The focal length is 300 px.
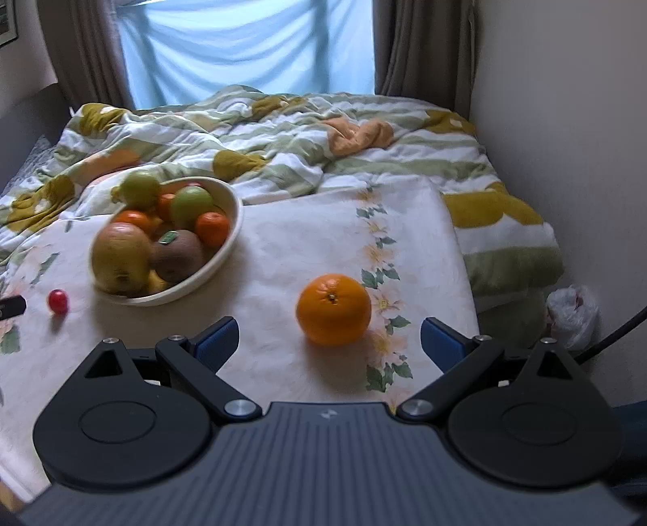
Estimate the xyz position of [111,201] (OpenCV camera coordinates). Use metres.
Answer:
(-0.584, -0.127, 0.657)

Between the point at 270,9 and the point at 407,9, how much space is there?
60.4 centimetres

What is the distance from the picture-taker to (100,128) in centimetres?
80.6

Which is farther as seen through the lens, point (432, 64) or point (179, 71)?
point (179, 71)

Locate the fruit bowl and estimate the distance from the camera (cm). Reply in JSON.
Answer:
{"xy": [226, 238], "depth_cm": 28.9}

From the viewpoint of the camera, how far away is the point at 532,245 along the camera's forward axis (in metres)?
0.411

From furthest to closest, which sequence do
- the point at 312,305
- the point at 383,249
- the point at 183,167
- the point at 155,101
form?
the point at 155,101
the point at 183,167
the point at 383,249
the point at 312,305

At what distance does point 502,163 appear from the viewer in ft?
2.931

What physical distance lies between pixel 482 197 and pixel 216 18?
137.7cm

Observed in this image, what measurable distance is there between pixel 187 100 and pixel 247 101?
0.554m

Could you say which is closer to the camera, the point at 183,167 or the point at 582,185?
the point at 582,185

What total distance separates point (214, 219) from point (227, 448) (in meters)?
0.268

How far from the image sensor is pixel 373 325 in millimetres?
242

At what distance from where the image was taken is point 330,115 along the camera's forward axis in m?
0.884

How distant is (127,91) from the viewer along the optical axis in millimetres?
1120

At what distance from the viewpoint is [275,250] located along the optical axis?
0.996ft

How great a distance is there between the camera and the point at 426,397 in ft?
0.200

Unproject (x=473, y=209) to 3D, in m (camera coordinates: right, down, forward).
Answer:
(0.254, -0.068, 0.477)
